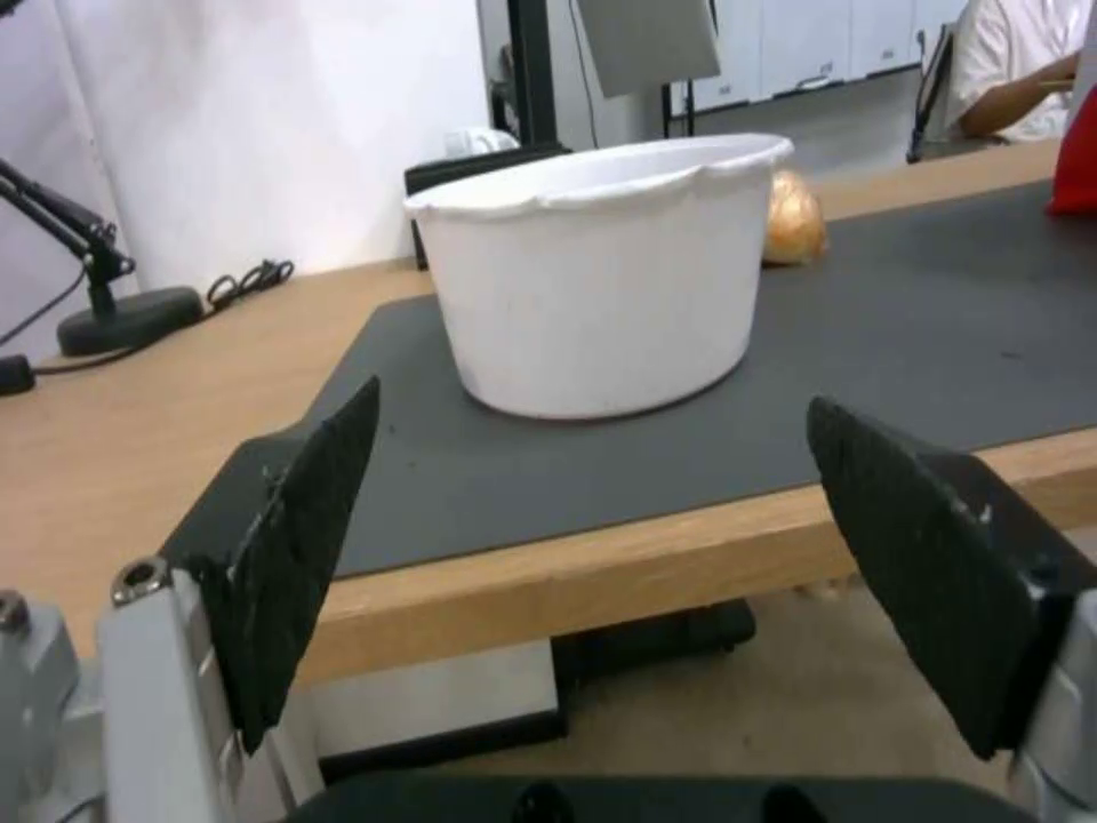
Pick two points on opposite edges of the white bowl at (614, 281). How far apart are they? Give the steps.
Real size ~ 18.0 cm
Edge pixels: (441, 309), (760, 258)
Apparent size = sqrt((760 - 441)**2 + (309 - 258)**2) = 323 px
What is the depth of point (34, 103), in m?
0.711
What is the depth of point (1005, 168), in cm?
73.3
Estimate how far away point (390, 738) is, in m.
1.115
